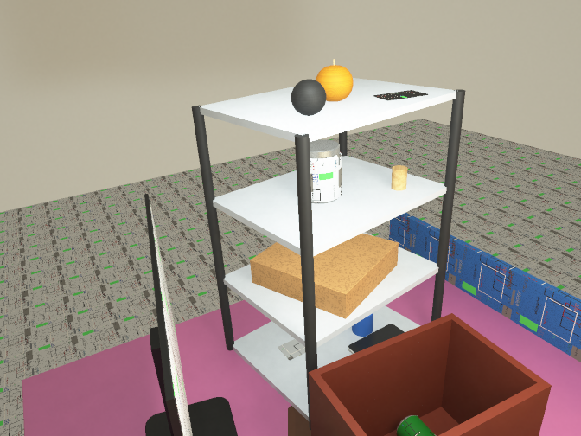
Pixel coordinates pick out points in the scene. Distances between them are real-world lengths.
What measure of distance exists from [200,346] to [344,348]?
1.152 feet

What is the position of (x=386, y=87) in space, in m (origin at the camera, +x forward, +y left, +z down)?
(0.930, -0.192, -0.260)

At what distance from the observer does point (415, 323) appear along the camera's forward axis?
114.8 cm

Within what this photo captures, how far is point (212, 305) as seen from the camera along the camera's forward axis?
2.862 meters

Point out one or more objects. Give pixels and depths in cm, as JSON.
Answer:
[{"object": "box", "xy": [333, 272], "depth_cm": 92.3}, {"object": "cylinder", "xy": [399, 177], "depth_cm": 92.7}, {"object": "card", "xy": [399, 95], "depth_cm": 85.2}, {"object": "ball", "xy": [309, 97], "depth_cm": 71.8}]

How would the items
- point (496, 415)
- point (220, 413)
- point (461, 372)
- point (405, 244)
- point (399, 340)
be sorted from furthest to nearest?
1. point (405, 244)
2. point (220, 413)
3. point (461, 372)
4. point (399, 340)
5. point (496, 415)

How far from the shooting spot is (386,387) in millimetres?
825

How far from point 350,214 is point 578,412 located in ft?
1.947

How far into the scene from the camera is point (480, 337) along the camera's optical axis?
79.1 cm

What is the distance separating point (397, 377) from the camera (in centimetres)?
82.8

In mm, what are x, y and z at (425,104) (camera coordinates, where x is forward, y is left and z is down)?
(813, -236, -199)

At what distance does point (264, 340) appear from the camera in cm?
112.1

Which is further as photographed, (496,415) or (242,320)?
(242,320)

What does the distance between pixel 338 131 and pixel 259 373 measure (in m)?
0.600

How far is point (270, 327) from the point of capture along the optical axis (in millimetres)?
1164

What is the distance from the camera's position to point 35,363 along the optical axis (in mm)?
2472

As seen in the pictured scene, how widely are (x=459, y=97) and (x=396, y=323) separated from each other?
56.8cm

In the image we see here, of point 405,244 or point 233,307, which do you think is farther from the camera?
point 405,244
